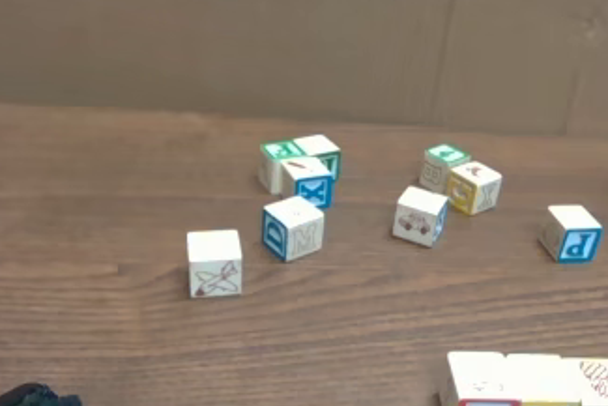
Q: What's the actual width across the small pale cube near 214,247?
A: Edge to edge, the small pale cube near 214,247 spans 30 millimetres.
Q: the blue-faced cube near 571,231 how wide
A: To fit around the blue-faced cube near 571,231, the fingers should spread 44 millimetres.
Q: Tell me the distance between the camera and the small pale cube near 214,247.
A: The depth of the small pale cube near 214,247 is 366 millimetres.
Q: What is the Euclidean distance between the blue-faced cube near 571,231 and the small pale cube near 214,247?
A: The direct distance between the blue-faced cube near 571,231 and the small pale cube near 214,247 works out to 247 millimetres.
